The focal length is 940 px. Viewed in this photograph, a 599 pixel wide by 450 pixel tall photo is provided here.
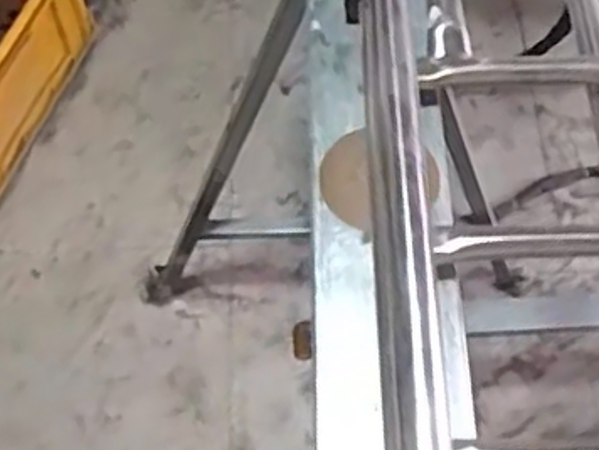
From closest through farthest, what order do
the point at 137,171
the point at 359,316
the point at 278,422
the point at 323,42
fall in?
the point at 359,316 → the point at 323,42 → the point at 278,422 → the point at 137,171

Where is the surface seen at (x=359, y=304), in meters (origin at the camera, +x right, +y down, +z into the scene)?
(0.040, 0.052, 0.635)

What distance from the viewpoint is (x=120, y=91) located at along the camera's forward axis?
199.4cm

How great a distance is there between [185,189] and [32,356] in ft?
1.317

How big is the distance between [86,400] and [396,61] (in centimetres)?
122.4

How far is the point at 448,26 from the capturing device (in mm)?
704

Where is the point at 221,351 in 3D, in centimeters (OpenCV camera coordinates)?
(-13.6, 21.8, 167.2)

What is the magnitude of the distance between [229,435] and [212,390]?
85mm

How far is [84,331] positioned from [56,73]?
20.08 inches

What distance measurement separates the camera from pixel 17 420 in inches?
65.04

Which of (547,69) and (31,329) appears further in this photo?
(31,329)

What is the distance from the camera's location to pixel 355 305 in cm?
63.5

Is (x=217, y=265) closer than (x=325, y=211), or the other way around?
(x=325, y=211)

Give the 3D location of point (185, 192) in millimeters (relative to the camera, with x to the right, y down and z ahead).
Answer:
(-215, -63, 1794)

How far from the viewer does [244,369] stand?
5.410 ft

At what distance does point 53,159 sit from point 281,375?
65.8 cm

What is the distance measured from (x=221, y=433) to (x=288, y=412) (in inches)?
4.62

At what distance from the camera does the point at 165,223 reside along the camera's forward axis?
178.6 centimetres

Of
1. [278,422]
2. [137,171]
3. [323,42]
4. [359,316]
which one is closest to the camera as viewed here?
[359,316]

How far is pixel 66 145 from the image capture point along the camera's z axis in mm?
1908

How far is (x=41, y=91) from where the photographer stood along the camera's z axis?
5.970 feet

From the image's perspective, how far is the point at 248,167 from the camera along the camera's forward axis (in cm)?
182.1

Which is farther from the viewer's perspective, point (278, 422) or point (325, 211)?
point (278, 422)
